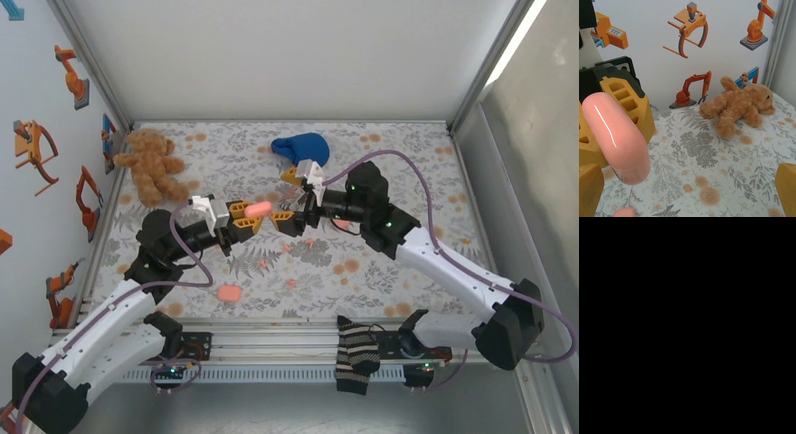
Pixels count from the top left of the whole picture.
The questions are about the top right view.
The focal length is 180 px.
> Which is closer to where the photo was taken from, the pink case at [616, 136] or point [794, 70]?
the pink case at [616, 136]
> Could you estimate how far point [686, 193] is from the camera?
approx. 42.0 cm
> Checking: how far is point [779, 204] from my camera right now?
approx. 39.1 cm
